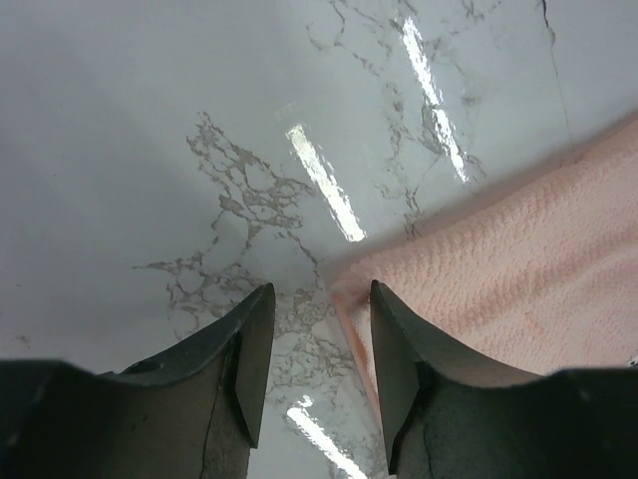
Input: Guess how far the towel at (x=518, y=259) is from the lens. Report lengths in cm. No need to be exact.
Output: Roughly 19 centimeters.
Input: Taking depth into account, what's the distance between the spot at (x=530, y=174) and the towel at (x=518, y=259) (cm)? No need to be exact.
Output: Approximately 4 centimeters.
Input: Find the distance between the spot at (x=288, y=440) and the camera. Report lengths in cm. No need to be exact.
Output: Looks like 18 centimeters.
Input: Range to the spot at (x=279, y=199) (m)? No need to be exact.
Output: It's roughly 0.15 meters from the lens.
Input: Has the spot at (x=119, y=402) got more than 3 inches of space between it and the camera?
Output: No.
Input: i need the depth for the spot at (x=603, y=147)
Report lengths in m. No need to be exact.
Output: It's about 0.20 meters away.
